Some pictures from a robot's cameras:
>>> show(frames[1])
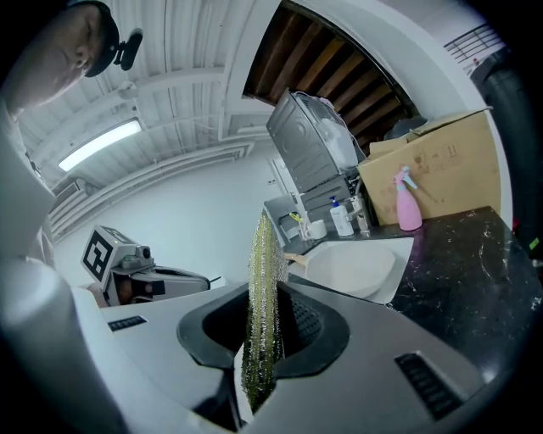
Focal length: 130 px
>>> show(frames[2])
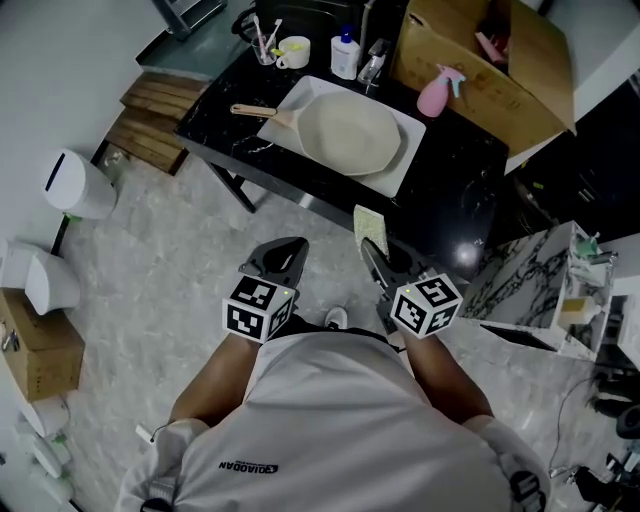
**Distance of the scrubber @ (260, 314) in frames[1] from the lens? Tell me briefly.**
Relative to the camera, the scrubber @ (260, 314) in frames[1] sits at a depth of 5 cm.

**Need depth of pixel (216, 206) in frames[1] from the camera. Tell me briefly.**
Relative to the camera, pixel (216, 206) in frames[1] sits at a depth of 226 cm.

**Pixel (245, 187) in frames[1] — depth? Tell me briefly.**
From where the picture was taken, pixel (245, 187) in frames[1] is about 253 cm away.

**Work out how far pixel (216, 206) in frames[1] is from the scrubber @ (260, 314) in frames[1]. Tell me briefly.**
Between pixel (216, 206) in frames[1] and the scrubber @ (260, 314) in frames[1], the distance is 242 cm.

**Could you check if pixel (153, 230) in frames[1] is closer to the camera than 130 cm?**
no

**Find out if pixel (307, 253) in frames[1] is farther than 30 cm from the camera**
yes

